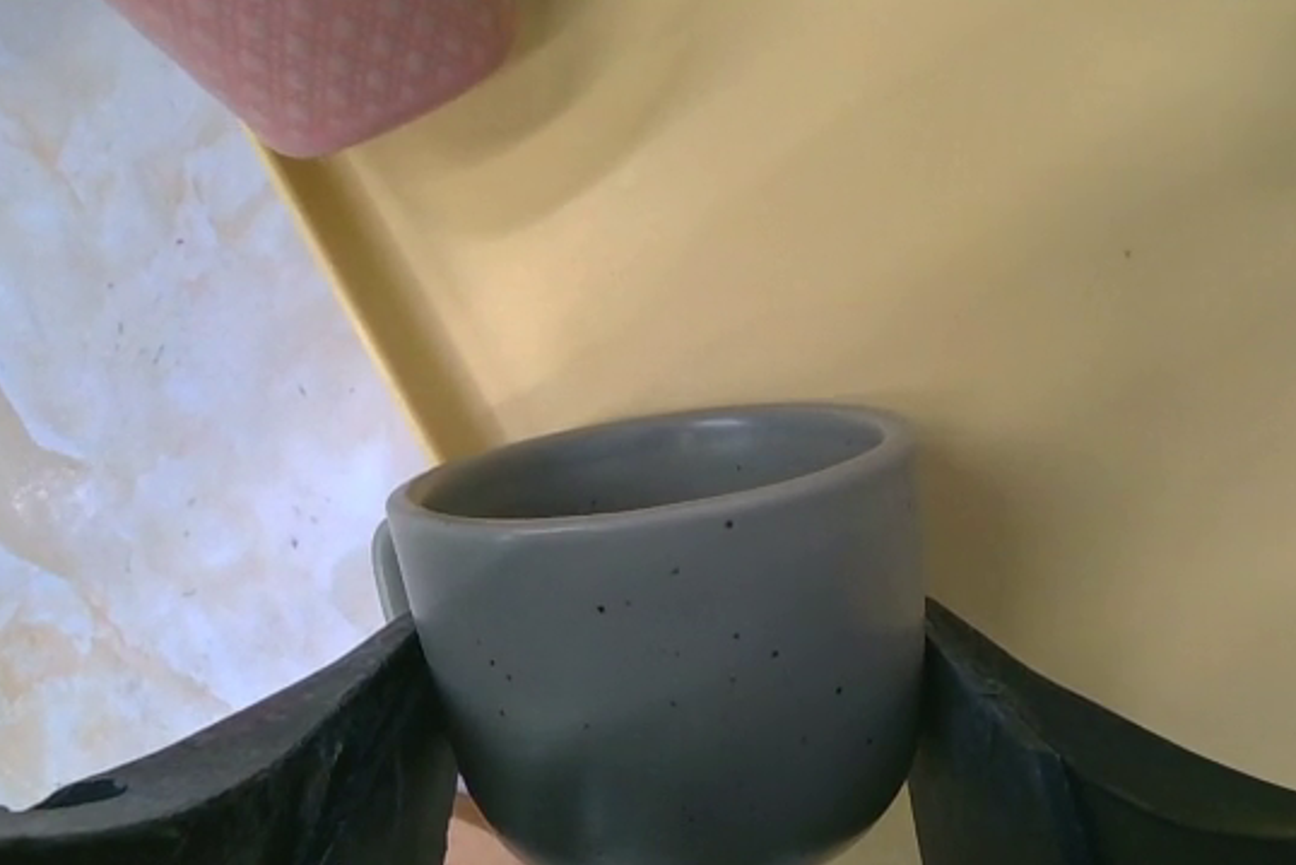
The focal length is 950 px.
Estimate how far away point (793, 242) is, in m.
0.151
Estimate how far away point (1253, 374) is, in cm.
13.9
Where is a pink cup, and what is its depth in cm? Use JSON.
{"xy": [328, 15], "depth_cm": 11.6}
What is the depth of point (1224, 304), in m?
0.139
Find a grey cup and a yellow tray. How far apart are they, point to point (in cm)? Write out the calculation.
Grey cup: pixel (666, 608), depth ≈ 9.1 cm
Yellow tray: pixel (1058, 179), depth ≈ 14.2 cm
Difference across the image ≈ 8.1 cm
Depth difference = 14.2 - 9.1 = 5.1 cm
Straight-line distance = √(difference across the image² + depth difference²) = √(8.1² + 5.1²) = 9.6 cm
